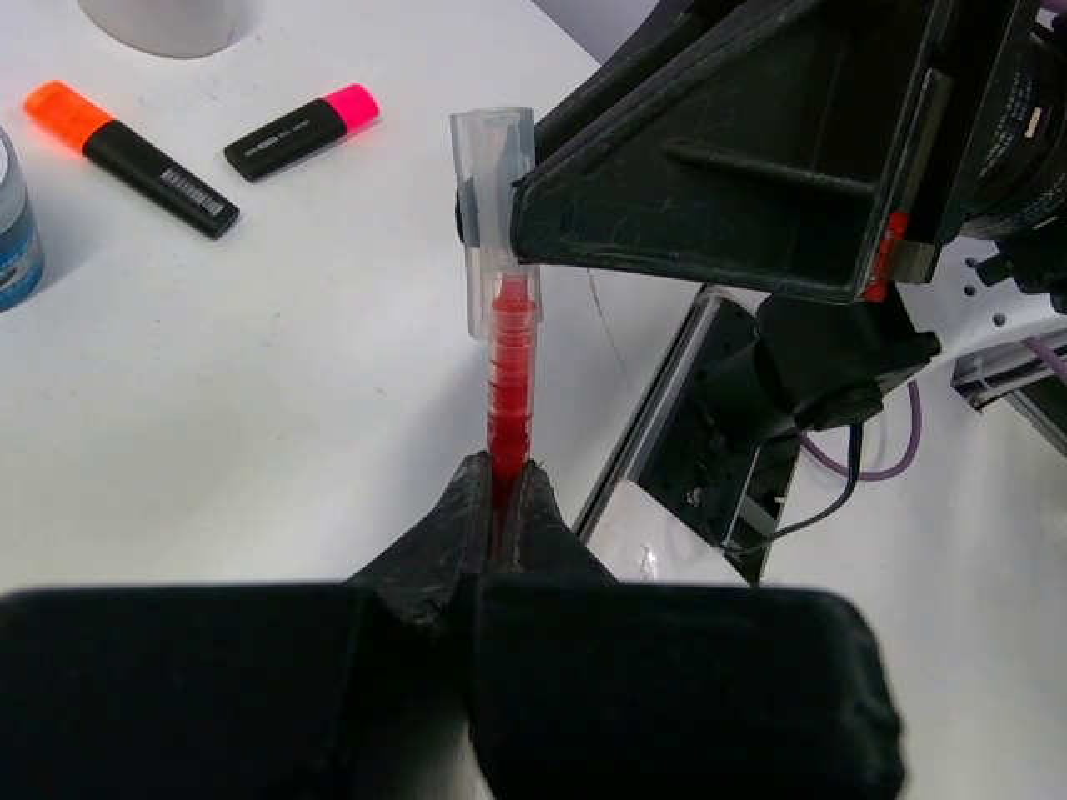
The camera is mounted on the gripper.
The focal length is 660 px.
The orange highlighter — how wide is it in reality? Round it. Tell me briefly. Answer: That'd be about 1 inch.
what depth is the orange highlighter at
Round it. Tell me briefly. Answer: Somewhere near 13 inches.
